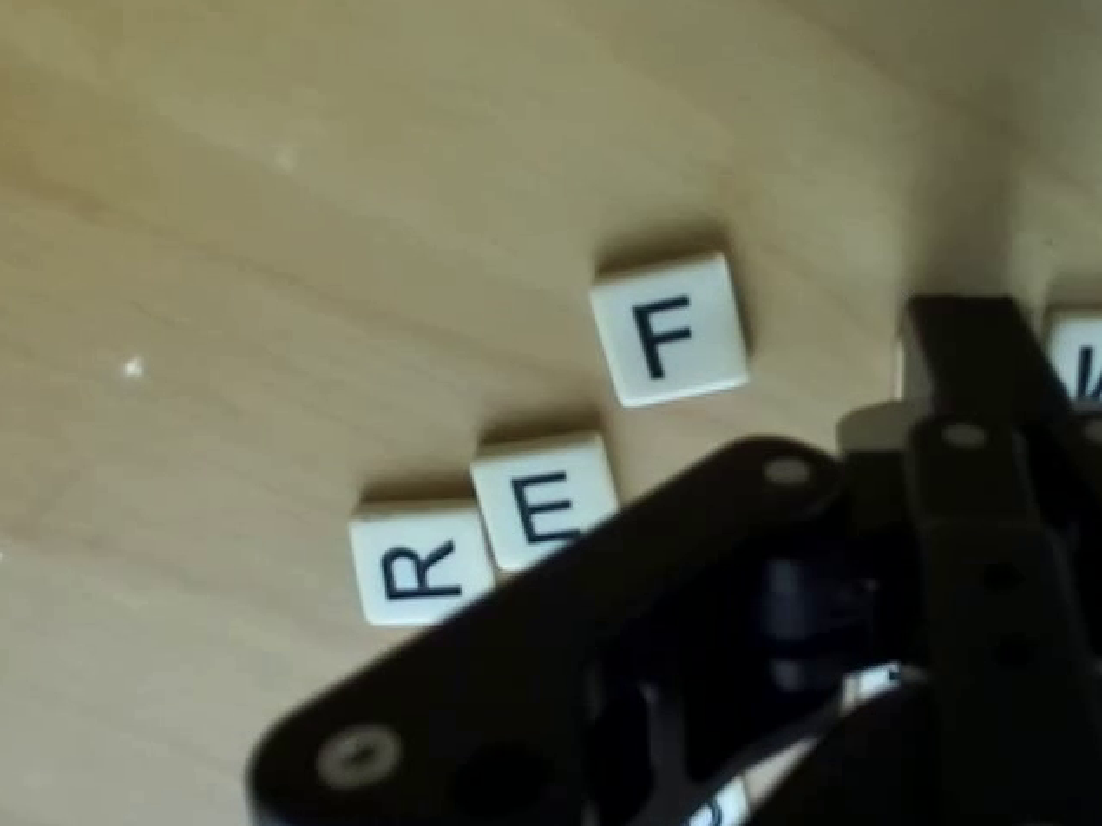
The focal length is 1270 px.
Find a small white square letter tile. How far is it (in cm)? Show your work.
Position in the image: (413, 540)
Endpoints: (355, 572), (487, 550)
Apparent size = sqrt((487 - 355)^2 + (572 - 550)^2) = 134 px
True size ≈ 1.9 cm
Depth = focal length * true size / apparent size = 1270 * 1.9 / 134 = 18.0 cm
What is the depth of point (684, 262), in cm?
17.0
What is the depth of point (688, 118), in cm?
16.6
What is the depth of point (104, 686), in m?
0.20
